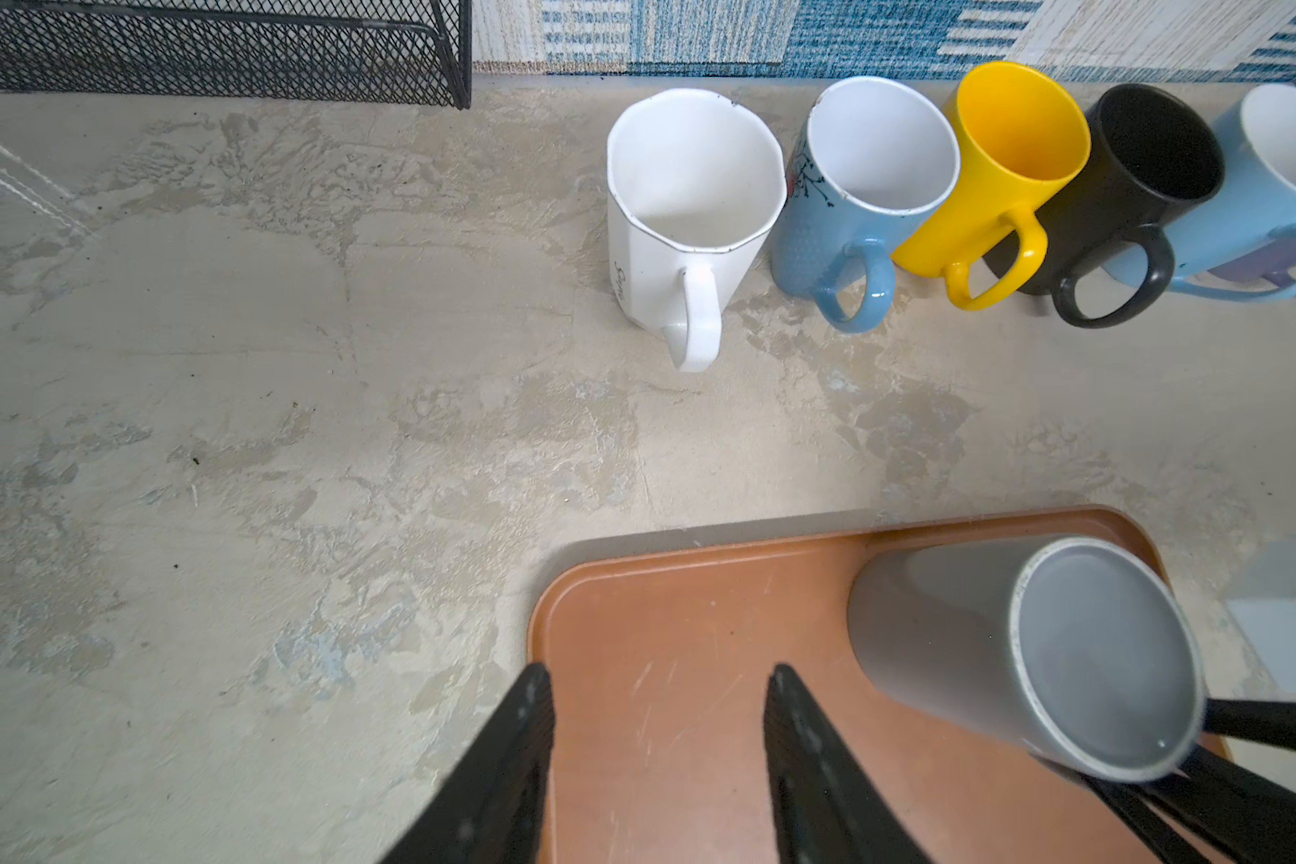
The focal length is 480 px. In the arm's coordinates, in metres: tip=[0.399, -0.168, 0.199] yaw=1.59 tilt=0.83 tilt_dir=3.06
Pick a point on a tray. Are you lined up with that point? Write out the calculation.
Tray: at (659, 637)
Where the gripper would land if it went straight down: (623, 642)
Error right in the image: about 0.020 m
Error up in the image: about 0.003 m
Image right, in the arm's axes = (cos(yaw), sin(yaw)) = (cos(1.59), sin(1.59)) = (-0.019, 1.000)
Image up, in the arm's axes = (-sin(yaw), cos(yaw)) = (-1.000, -0.019)
Move = error right * image right + error up * image up = 0.020 * (-0.019, 1.000) + 0.003 * (-1.000, -0.019) = (-0.003, 0.020) m
Goal = tip + move = (0.399, -0.168) + (-0.003, 0.020) = (0.396, -0.148) m
Length of the move = sqrt((-0.003)^2 + 0.020^2) = 0.02022 m
Lined up (within 0.02 m)? 0.02022 >= 0.02, so no
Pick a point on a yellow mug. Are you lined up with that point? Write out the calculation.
Yellow mug: at (1019, 124)
Where the gripper would land if it went straight down: (623, 642)
Error right in the image: about 0.233 m
Error up in the image: about 0.276 m
Image right, in the arm's axes = (cos(yaw), sin(yaw)) = (cos(1.59), sin(1.59)) = (-0.019, 1.000)
Image up, in the arm's axes = (-sin(yaw), cos(yaw)) = (-1.000, -0.019)
Move = error right * image right + error up * image up = 0.233 * (-0.019, 1.000) + 0.276 * (-1.000, -0.019) = (-0.280, 0.228) m
Goal = tip + move = (0.399, -0.168) + (-0.280, 0.228) = (0.119, 0.060) m
Length of the move = sqrt((-0.280)^2 + 0.228^2) = 0.361 m
Lined up (within 0.02 m)? 0.361 >= 0.02, so no
